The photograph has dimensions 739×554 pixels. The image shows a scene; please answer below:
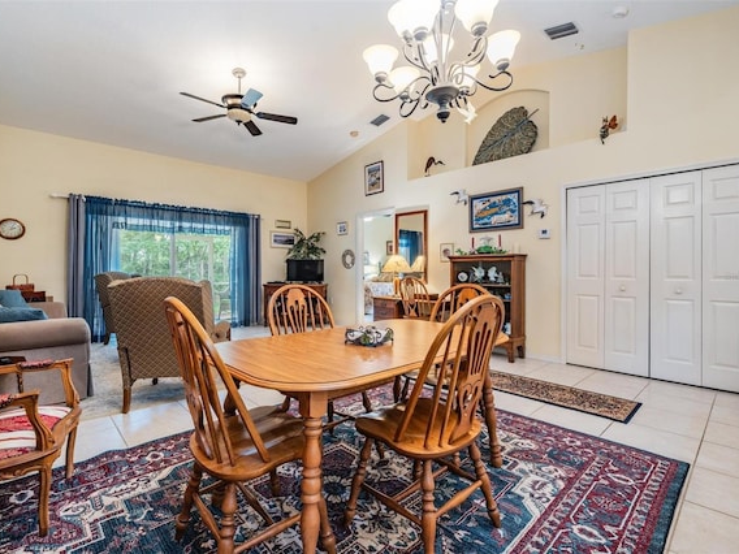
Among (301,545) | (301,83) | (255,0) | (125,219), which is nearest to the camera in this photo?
(301,545)

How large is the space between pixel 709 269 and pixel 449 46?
3003mm

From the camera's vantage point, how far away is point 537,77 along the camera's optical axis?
4.50 meters

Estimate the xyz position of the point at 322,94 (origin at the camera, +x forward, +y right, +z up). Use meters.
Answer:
(4.68, -0.61, 2.31)

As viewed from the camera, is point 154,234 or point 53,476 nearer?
point 53,476

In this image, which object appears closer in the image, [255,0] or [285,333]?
[285,333]

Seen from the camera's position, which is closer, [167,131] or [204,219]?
[167,131]

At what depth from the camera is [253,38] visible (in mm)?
3532

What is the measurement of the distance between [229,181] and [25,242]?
3.02 meters

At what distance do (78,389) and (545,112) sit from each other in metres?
5.54

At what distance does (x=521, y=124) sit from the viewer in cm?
470

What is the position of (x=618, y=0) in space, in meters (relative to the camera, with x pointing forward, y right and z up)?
(3.29, 2.14, 2.38)

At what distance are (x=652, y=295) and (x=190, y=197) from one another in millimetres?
6400

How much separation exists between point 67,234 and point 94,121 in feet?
5.23

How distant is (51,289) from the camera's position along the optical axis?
488cm

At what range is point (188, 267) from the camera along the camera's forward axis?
630 centimetres

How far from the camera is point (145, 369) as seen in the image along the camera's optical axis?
8.92 ft

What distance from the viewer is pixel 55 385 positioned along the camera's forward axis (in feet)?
8.82

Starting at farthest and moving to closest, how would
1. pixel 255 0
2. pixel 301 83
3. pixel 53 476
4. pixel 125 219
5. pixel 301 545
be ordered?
pixel 125 219 > pixel 301 83 > pixel 255 0 > pixel 53 476 > pixel 301 545

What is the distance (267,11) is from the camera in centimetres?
323

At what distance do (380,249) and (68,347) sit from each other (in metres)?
6.07

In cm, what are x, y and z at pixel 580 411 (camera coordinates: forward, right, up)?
(281, 155, -99)

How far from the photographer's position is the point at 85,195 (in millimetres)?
5070
